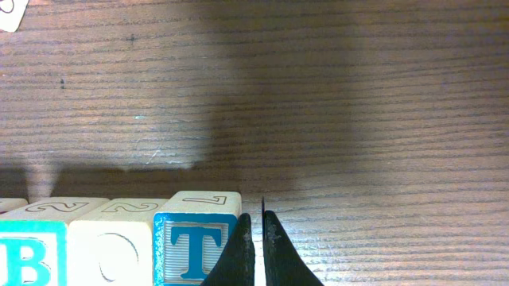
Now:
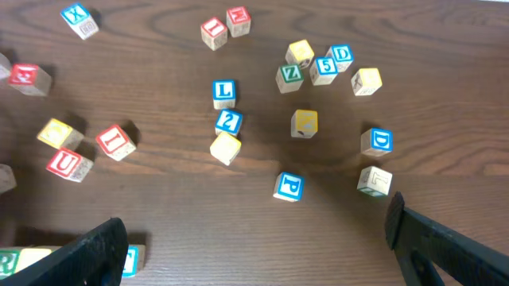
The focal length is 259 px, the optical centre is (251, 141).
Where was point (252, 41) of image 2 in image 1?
out of view
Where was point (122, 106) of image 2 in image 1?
out of view
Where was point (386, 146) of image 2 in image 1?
out of view
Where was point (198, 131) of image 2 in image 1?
out of view
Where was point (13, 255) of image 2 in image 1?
out of view
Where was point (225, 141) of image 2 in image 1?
out of view
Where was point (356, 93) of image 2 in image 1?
out of view
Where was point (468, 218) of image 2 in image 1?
out of view
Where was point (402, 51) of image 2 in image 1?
out of view
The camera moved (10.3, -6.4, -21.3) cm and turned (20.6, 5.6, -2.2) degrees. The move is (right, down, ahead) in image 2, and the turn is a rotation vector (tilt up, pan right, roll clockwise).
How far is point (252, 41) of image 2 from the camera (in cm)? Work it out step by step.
Match in image 1: out of view, so can't triangulate
Depth: about 42.2 cm
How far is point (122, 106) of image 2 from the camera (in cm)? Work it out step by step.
Match in image 1: out of view, so can't triangulate
Depth: about 36.6 cm
